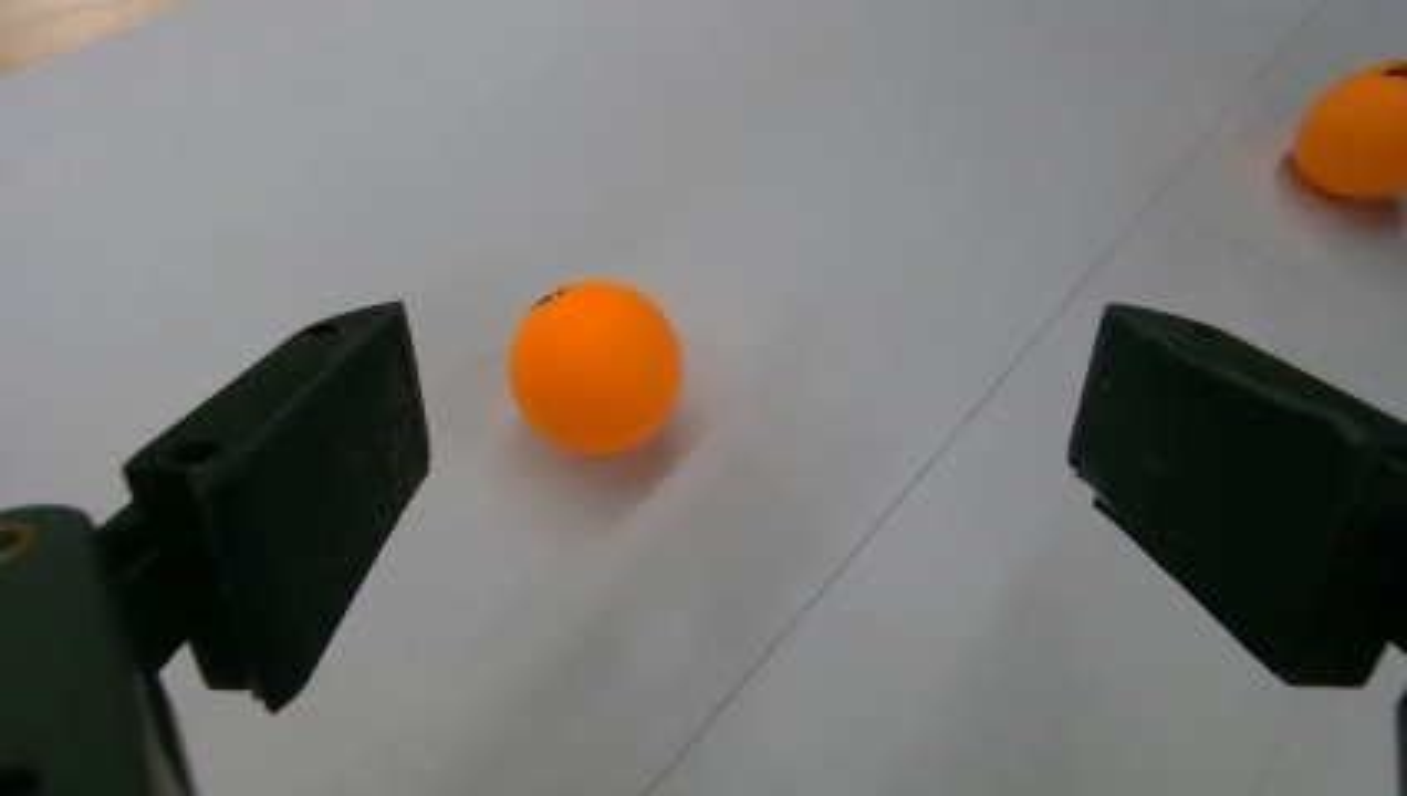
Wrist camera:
Switching this landscape shot to portrait by rotating it 90 degrees to the right, is the ping-pong ball at x=592, y=356 above or below the orange ball at x=1352, y=140?

above

Of the two ends of the x-interval covering the ping-pong ball at x=592, y=356 and the orange ball at x=1352, y=140, which, left or right, is set by the ping-pong ball at x=592, y=356?

left

